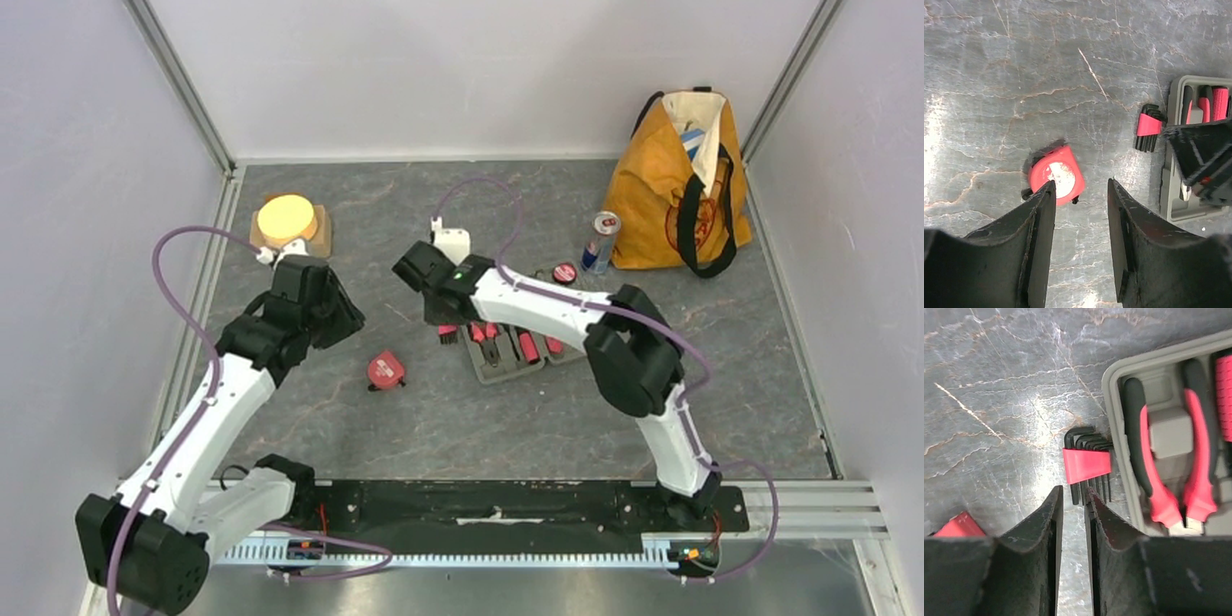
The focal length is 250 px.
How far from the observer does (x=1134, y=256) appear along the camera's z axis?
0.07m

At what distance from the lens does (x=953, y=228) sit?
26.9 centimetres

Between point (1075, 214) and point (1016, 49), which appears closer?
point (1016, 49)

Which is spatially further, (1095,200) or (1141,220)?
(1095,200)

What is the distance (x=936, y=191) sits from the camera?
257 millimetres

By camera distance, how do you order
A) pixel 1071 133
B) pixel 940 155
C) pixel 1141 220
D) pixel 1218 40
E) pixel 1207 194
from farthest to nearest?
pixel 1218 40 > pixel 1071 133 > pixel 940 155 > pixel 1207 194 > pixel 1141 220

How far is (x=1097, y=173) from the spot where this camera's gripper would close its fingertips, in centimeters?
17.1

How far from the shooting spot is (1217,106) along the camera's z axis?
339mm

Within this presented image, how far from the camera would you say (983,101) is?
25.7 centimetres

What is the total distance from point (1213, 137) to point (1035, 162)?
18.0cm

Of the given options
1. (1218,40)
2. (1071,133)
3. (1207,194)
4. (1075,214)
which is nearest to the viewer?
(1207,194)

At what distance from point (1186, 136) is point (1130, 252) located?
0.656 ft

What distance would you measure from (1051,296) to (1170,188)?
0.701ft

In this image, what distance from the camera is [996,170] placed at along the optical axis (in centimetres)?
27.4

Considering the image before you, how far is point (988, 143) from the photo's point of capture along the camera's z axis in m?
0.27

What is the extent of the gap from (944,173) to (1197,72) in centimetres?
34.2

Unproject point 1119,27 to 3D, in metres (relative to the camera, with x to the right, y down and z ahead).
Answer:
(0.049, -0.149, 0.292)

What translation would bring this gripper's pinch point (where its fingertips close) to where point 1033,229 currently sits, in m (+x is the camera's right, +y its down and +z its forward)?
(-0.016, 0.005, -0.066)

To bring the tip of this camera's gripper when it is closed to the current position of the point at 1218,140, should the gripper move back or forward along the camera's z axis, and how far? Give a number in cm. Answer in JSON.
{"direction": "forward", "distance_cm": 6.4}

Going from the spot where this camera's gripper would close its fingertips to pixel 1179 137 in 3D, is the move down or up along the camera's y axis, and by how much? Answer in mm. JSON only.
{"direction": "up", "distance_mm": 38}

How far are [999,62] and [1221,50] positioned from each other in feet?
1.01

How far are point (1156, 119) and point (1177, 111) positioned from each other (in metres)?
0.03

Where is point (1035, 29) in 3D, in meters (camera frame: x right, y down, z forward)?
(-0.044, -0.129, 0.262)

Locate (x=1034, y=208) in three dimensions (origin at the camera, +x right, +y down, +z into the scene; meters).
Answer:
(-0.017, 0.022, 0.100)

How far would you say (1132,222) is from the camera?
8.5 cm

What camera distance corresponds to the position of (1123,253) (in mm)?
88

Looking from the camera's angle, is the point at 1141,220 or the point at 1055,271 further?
the point at 1055,271
